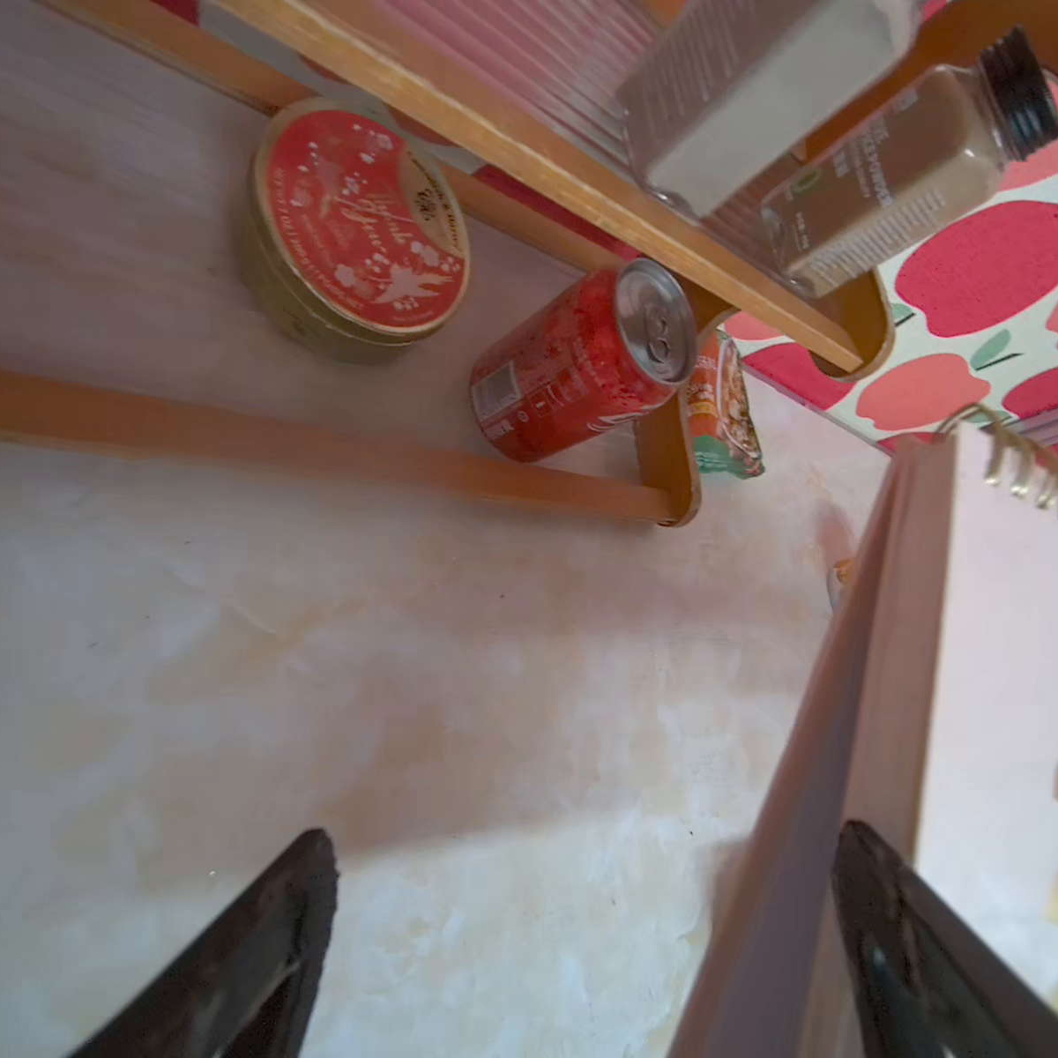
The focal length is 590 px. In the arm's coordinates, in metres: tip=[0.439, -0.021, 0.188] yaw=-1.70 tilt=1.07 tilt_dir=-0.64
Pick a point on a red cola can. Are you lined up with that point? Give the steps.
Red cola can: at (600, 358)
Spot straight below the gripper: (260, 819)
Gap right in the image ≈ 0.072 m
Gap up in the image ≈ 0.166 m
Image right, in the arm's axes = (cos(yaw), sin(yaw)) = (cos(-1.70), sin(-1.70)) = (-0.129, -0.992)
Image up, in the arm's axes = (-sin(yaw), cos(yaw)) = (0.992, -0.129)
Move = gap right · image right + gap up · image up = 0.072 · (-0.129, -0.992) + 0.166 · (0.992, -0.129) = (0.155, -0.093) m
Goal = tip + move = (0.439, -0.021) + (0.155, -0.093) = (0.594, -0.114) m
Length of the move = √(0.155² + (-0.093)²) = 0.181 m
Lined up (within 0.02 m)? 0.181 ≥ 0.02, so no
